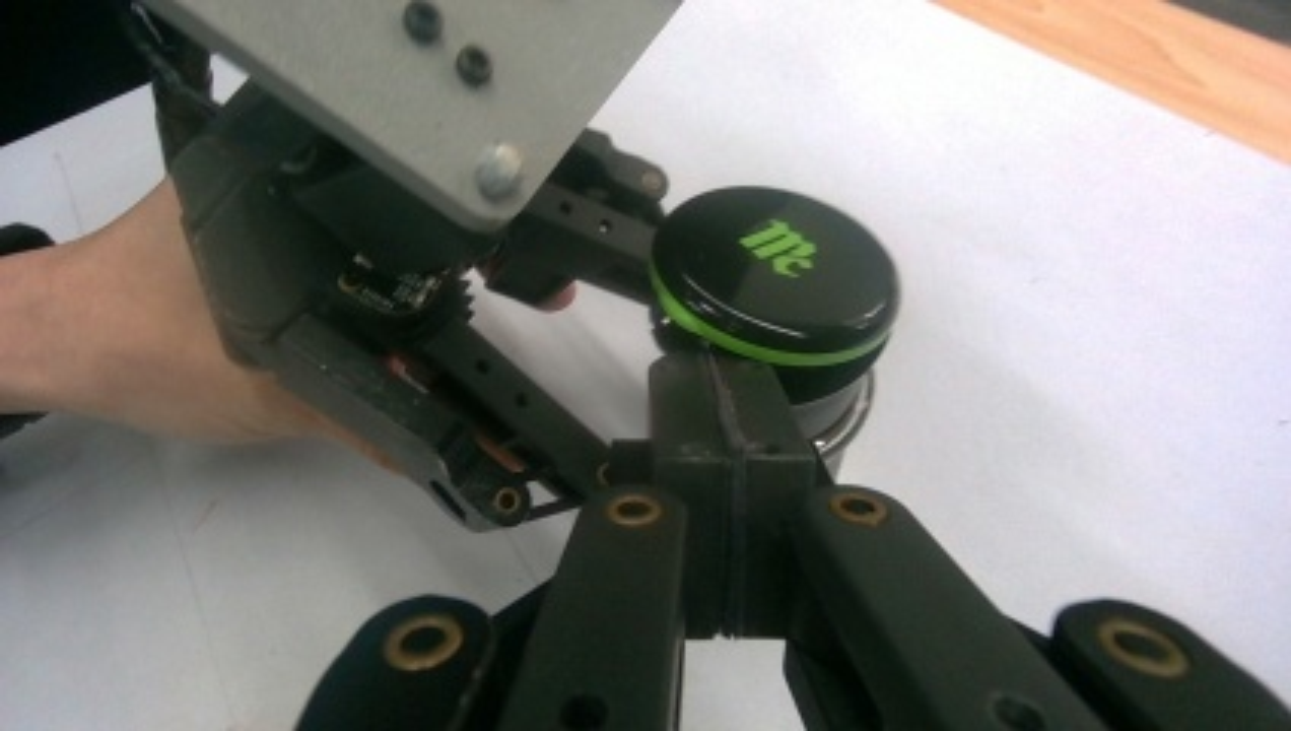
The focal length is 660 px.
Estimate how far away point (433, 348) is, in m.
0.122
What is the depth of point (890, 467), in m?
0.201
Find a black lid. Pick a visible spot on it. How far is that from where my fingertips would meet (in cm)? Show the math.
Where the fingertips would meet: at (696, 403), depth ~ 11.2 cm
Black lid: at (771, 275), depth ~ 10.5 cm
Ahead = object depth - fingertip depth = 10.5 - 11.2 = -0.7 cm
Right of the fingertips ~ 1.1 cm
Down from the fingertips ~ -2.1 cm
Distance = sqrt(ahead**2 + right**2 + down**2) = sqrt((-0.7)**2 + 1.1**2 + (-2.1)**2) = 2.5 cm
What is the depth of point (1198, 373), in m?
0.203
